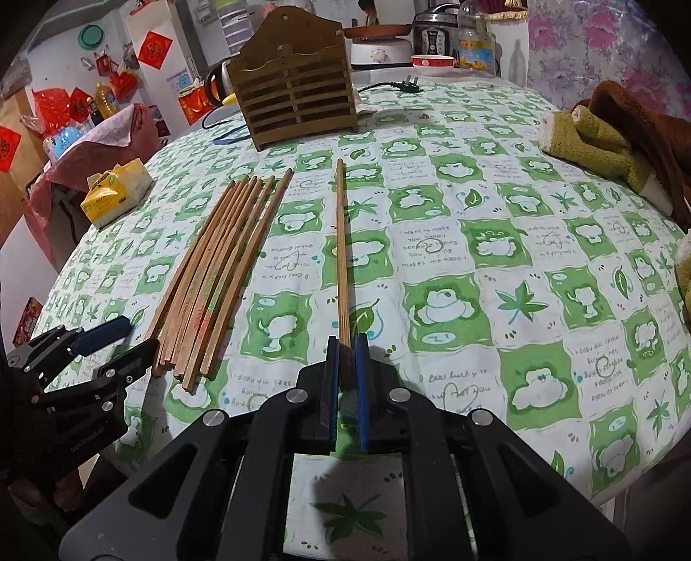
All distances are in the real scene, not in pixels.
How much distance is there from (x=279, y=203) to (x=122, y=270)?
198 mm

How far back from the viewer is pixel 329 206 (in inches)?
8.11

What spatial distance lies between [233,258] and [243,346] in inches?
2.85

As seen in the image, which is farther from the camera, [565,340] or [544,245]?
[544,245]

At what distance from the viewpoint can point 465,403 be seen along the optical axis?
0.329ft

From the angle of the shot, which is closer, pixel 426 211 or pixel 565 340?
pixel 565 340

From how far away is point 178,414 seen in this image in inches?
4.60

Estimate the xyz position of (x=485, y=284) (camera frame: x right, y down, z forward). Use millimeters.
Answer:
(79, 5, 136)

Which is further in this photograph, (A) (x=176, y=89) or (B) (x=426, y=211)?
(A) (x=176, y=89)

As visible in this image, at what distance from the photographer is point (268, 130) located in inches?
11.91

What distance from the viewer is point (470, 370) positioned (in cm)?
10.9

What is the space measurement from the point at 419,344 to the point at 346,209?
11.9 centimetres

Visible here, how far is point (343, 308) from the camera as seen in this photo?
0.141 m

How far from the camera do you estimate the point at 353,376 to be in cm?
11.8

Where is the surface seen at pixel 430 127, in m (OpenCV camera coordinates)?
(0.102, -0.182, 0.276)

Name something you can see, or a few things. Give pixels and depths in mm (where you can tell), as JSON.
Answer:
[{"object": "single chopstick", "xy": [342, 250], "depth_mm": 168}, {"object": "slatted wooden holder", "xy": [298, 99], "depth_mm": 270}, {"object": "yellow tissue pack", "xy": [117, 196]}]

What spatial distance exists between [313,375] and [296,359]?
0.040 metres

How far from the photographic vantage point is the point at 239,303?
162 millimetres
